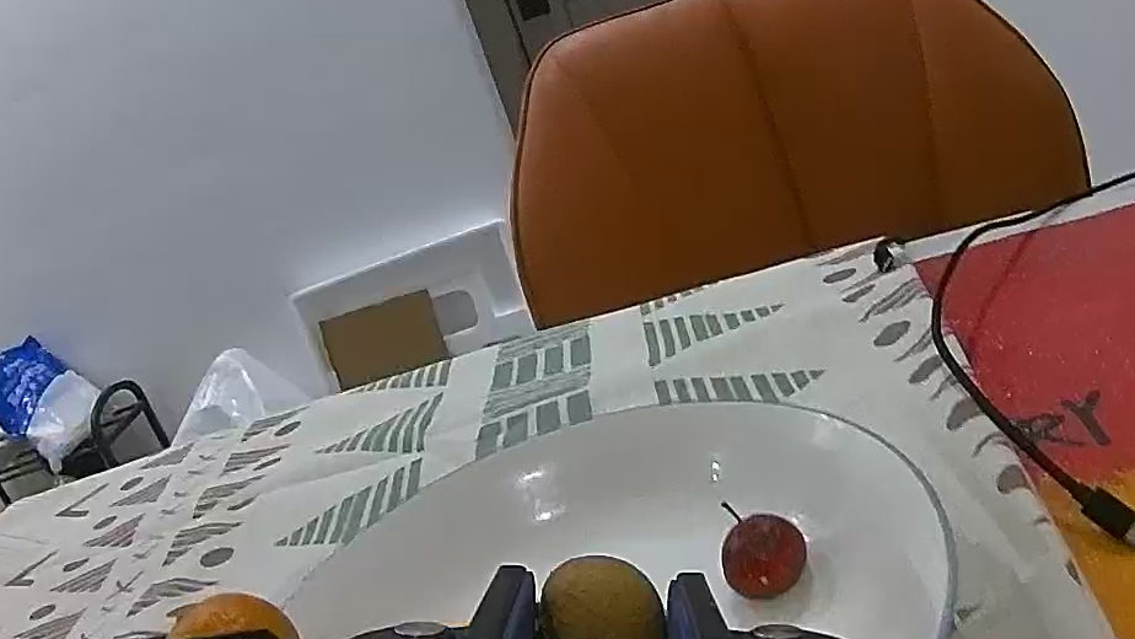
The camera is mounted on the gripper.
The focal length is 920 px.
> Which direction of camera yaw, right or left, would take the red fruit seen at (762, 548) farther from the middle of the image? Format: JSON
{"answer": "left"}
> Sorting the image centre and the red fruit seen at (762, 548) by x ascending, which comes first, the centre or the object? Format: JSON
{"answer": "the centre"}
